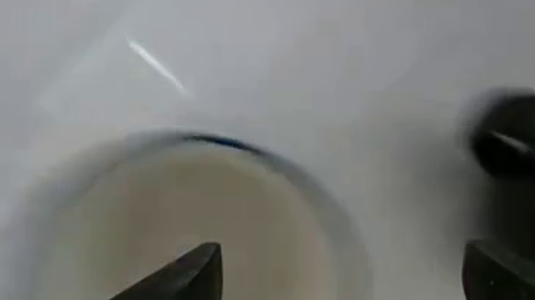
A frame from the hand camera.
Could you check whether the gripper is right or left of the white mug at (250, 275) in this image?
Right.

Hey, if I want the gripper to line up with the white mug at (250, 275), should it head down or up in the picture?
Down.

